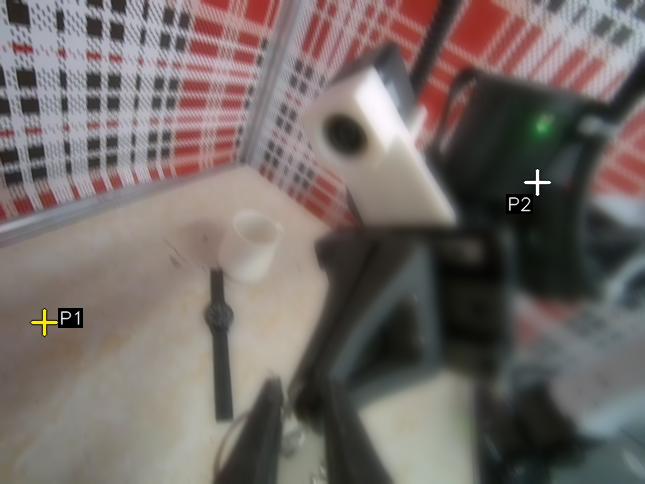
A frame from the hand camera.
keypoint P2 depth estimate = 17.6 cm.
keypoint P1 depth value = 29.5 cm.
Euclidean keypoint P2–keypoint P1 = 48.7 cm.
